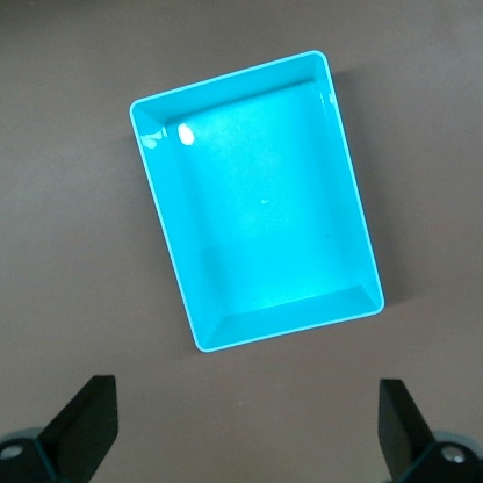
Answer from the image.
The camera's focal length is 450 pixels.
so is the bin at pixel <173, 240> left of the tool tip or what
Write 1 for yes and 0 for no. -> 1
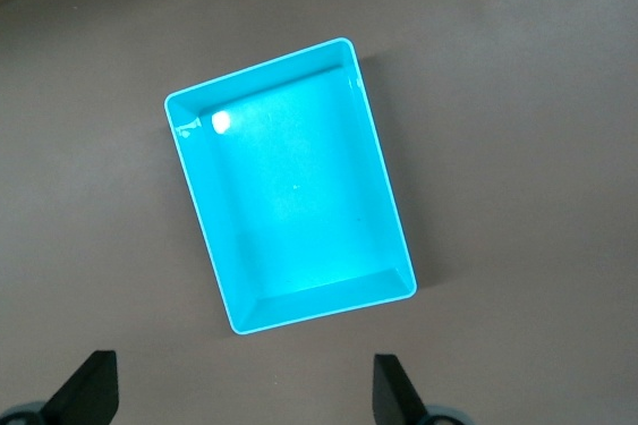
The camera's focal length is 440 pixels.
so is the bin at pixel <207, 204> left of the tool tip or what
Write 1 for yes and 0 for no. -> 1
